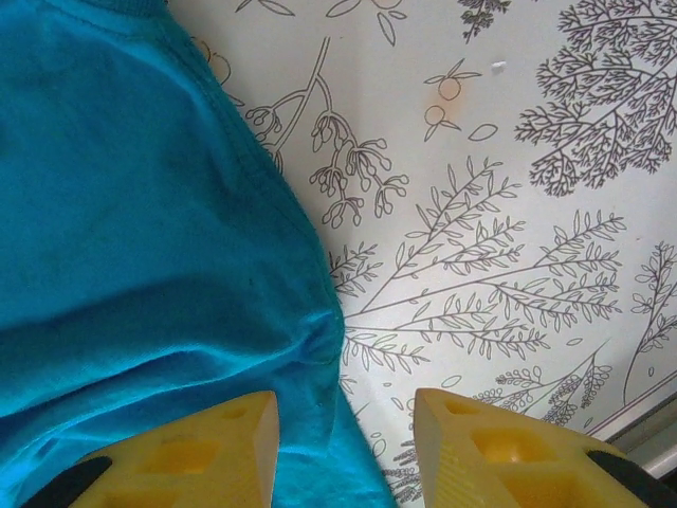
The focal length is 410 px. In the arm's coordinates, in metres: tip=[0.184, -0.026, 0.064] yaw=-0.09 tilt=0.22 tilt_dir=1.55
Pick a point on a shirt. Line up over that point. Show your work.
Shirt: at (139, 234)
Spot straight below the gripper: (346, 326)
Offset right in the picture: about -0.067 m
Offset up in the picture: about 0.032 m
Picture right, in the arm's axes = (cos(yaw), sin(yaw)) = (cos(-0.09), sin(-0.09)) = (0.996, -0.090)
Picture up, in the arm's axes = (-sin(yaw), cos(yaw)) = (0.090, 0.996)
Move = offset right * picture right + offset up * picture up = -0.067 * (0.996, -0.090) + 0.032 * (0.090, 0.996) = (-0.064, 0.038) m
Target = tip + move = (0.184, -0.026) + (-0.064, 0.038) = (0.120, 0.012) m
Distance to move = sqrt((-0.064)^2 + 0.038^2) = 0.074 m
Lined up already (within 0.02 m)? 0.074 >= 0.02, so no
